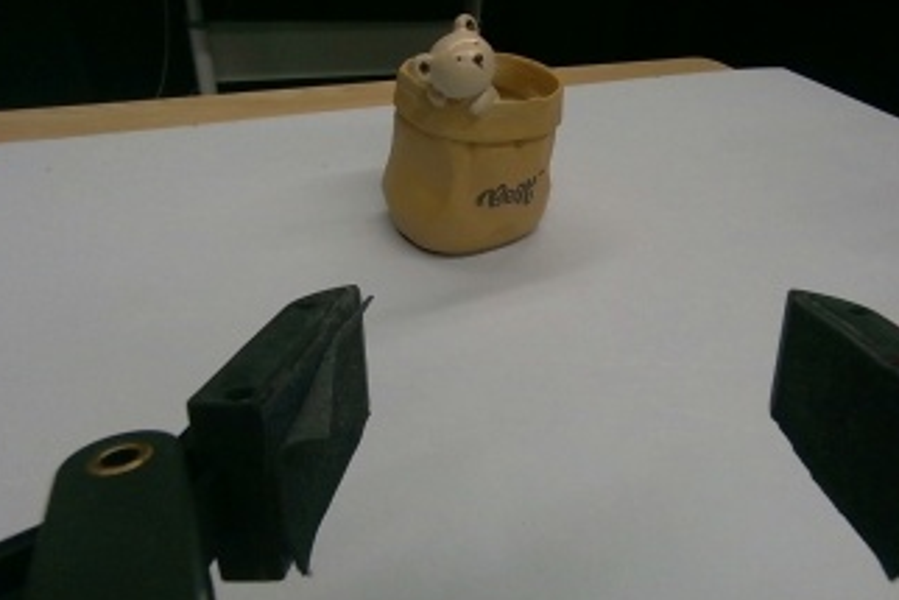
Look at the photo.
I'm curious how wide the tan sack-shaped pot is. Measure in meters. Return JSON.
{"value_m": 0.073}
